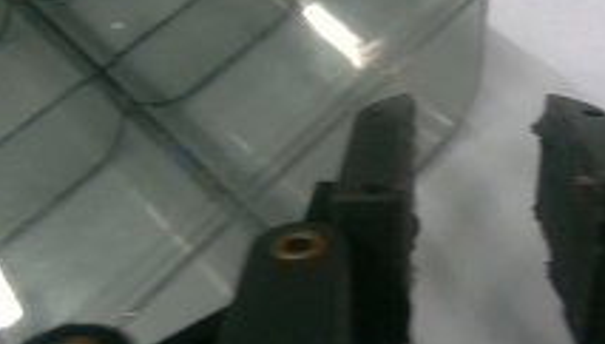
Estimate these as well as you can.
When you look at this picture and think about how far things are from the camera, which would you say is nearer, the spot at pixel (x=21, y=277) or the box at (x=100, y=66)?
It's the spot at pixel (x=21, y=277).
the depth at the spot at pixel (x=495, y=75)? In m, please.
0.157 m, roughly.
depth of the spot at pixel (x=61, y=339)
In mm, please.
I'd estimate 67 mm.
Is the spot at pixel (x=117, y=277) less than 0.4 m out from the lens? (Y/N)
Y
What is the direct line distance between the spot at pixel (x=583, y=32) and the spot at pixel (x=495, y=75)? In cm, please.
Around 2.9 cm, point to point.
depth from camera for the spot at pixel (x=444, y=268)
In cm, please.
Close to 13.7 cm.
